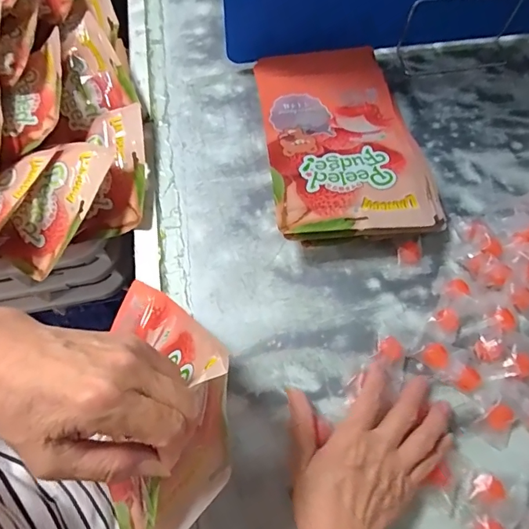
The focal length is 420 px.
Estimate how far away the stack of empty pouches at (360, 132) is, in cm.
48.9
